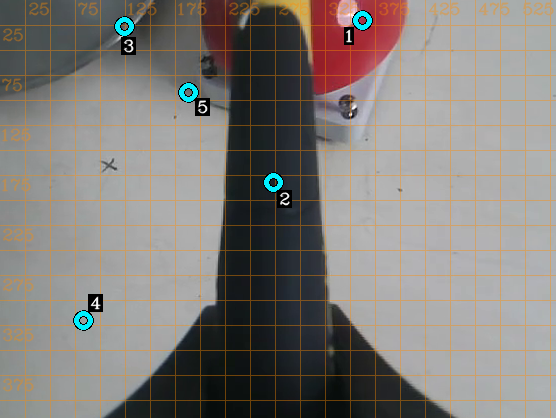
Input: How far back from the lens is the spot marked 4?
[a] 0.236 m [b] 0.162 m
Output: [a] 0.236 m
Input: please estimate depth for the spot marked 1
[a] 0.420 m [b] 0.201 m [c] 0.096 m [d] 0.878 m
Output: [b] 0.201 m
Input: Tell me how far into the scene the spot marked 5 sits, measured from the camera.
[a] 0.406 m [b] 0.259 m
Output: [b] 0.259 m
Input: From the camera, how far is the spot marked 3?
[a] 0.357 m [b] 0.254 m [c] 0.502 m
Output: [b] 0.254 m
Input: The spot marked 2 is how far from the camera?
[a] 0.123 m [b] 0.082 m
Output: [b] 0.082 m
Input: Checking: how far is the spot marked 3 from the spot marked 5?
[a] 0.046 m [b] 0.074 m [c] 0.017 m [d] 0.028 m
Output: [a] 0.046 m
